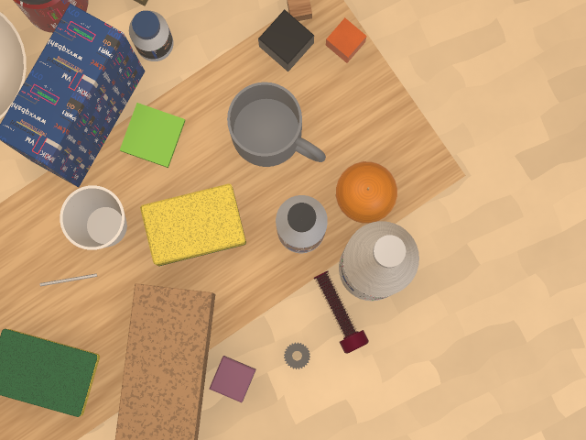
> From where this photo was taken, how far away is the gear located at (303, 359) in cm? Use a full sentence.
From where the picture was taken, the gear located at (303, 359) is about 153 centimetres away.
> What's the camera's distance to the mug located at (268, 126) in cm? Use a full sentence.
In this image, the depth of the mug located at (268, 126) is roughly 156 centimetres.
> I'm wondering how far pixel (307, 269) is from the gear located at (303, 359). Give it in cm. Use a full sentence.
Taking depth into account, the gear located at (303, 359) and pixel (307, 269) are 10 centimetres apart.
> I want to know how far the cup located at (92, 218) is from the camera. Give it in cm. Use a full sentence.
The cup located at (92, 218) has a depth from the camera of 155 centimetres.
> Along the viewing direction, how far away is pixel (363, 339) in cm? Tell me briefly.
The scene depth at pixel (363, 339) is 151 centimetres.
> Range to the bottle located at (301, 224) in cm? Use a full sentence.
Looking through the camera, the bottle located at (301, 224) is about 140 centimetres away.
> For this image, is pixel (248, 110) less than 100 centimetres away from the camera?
no
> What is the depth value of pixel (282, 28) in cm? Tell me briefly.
Judging by eye, pixel (282, 28) is 153 centimetres from the camera.
